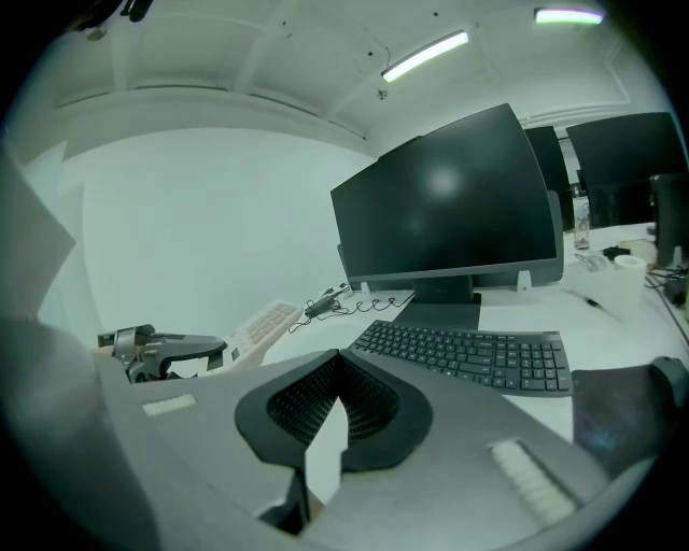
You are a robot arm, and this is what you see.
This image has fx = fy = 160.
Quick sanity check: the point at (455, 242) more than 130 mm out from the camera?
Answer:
yes
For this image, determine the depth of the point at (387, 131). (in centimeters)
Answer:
254.4
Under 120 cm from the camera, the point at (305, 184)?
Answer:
no
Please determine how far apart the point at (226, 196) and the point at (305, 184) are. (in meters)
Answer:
0.868
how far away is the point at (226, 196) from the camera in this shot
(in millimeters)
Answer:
1165
